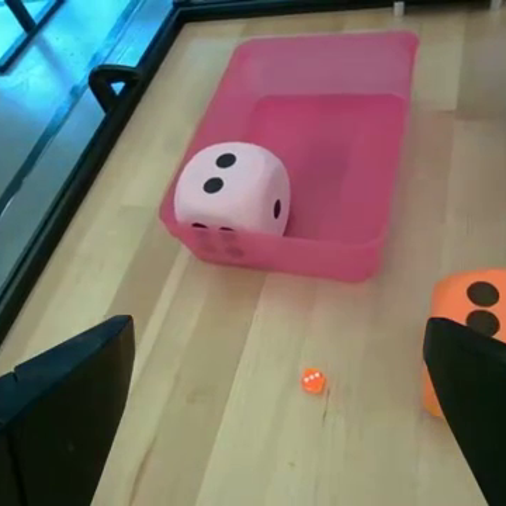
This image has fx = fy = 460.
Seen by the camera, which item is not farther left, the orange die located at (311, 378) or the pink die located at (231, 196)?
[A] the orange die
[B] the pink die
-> [A]
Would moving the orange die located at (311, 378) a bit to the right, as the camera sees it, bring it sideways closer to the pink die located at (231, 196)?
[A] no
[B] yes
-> [A]
